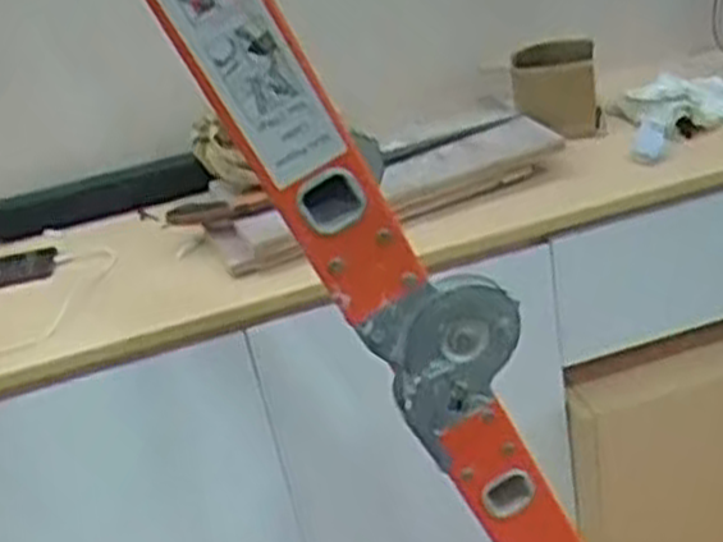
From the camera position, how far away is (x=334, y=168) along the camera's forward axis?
583mm

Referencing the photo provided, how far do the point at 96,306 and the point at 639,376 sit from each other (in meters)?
0.764

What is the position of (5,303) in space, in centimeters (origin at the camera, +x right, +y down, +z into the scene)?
(-47.8, 4.4, 138.6)

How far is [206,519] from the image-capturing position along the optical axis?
145.8 centimetres

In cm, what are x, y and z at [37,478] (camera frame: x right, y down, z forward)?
(-43.4, 27.9, 138.1)

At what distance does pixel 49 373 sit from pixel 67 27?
61.1cm

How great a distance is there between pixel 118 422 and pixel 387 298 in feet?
2.727

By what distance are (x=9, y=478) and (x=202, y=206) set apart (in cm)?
44.3

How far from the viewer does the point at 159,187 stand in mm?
1453

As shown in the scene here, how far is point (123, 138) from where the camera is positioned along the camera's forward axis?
5.406 feet

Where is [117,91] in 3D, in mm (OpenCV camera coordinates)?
(-384, -283, 1617)

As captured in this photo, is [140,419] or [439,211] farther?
[439,211]

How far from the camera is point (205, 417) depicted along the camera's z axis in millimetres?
1376

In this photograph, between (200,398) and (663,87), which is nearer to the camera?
(200,398)

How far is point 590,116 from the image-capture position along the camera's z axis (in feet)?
5.106

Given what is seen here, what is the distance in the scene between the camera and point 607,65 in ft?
7.121

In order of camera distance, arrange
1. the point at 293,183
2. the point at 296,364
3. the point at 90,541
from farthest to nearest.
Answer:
the point at 90,541 > the point at 296,364 > the point at 293,183

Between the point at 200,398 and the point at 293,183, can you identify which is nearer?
the point at 293,183

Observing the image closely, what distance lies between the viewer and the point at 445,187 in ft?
4.885

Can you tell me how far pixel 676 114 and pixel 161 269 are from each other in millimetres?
755

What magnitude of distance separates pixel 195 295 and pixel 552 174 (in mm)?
552

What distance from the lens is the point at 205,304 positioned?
4.257 feet

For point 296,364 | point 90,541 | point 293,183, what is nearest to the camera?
point 293,183
